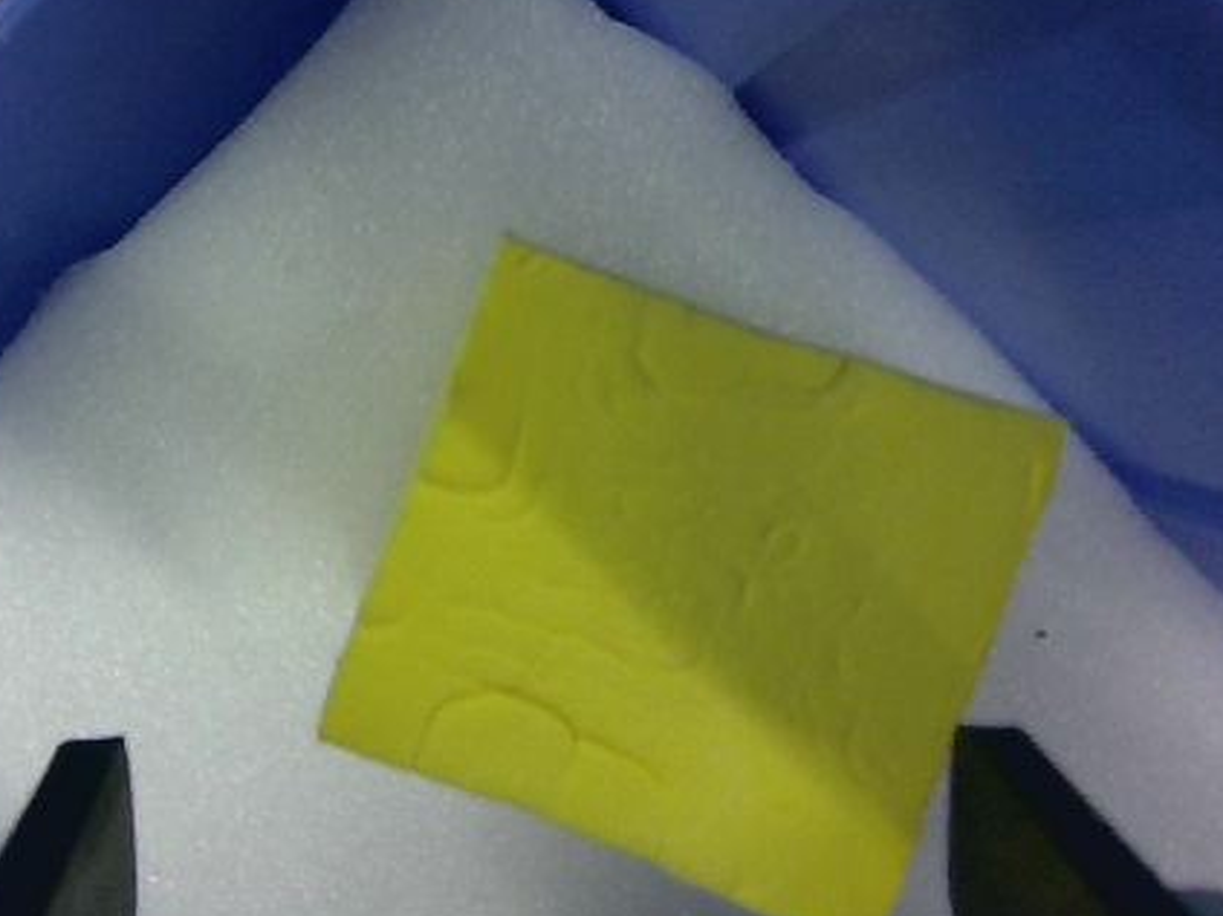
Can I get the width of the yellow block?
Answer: 0.061 m
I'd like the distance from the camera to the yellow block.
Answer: 0.137 m
